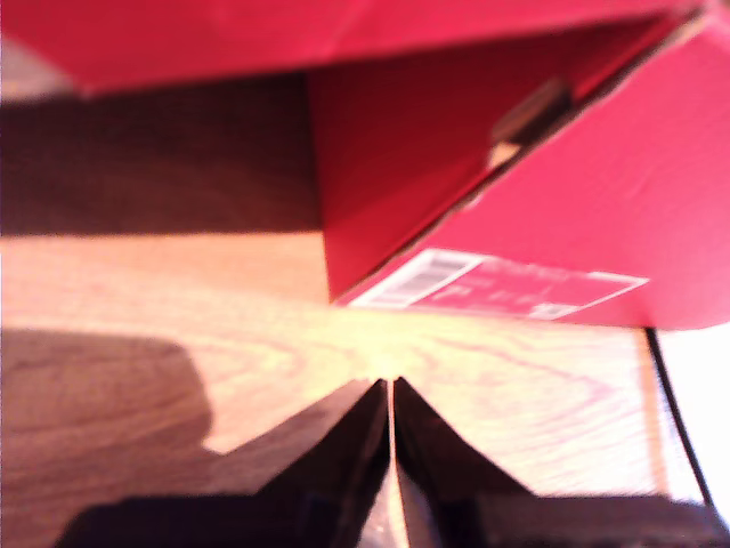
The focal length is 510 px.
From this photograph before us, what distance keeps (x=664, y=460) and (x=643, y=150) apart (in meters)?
0.18

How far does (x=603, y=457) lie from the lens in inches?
7.82

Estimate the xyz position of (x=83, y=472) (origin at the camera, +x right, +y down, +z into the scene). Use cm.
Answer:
(-6.0, 3.9, 10.7)

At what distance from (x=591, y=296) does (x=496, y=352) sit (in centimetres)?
3.9

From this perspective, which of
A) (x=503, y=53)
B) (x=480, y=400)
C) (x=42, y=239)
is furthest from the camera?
(x=480, y=400)

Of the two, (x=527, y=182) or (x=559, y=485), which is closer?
(x=527, y=182)

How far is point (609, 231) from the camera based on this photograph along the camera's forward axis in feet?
0.40

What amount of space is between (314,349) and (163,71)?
0.334 ft

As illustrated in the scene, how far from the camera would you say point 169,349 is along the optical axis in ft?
0.41

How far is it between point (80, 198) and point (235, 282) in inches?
1.66

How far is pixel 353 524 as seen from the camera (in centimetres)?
8.2

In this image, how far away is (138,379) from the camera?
0.390ft

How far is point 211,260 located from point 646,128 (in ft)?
0.35

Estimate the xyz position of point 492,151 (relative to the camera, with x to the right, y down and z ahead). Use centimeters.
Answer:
(2.0, -2.3, 9.0)

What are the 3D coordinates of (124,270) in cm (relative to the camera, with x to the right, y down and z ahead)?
(-6.2, -0.4, 12.7)

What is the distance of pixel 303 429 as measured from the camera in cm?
13.6

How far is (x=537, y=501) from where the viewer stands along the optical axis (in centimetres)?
5.6

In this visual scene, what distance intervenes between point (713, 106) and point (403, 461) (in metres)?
0.09

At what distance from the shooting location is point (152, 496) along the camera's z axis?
0.11m

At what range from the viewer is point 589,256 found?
13.4cm

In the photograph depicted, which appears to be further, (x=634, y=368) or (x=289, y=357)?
(x=634, y=368)

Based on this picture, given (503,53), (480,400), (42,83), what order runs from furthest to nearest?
(480,400) → (503,53) → (42,83)
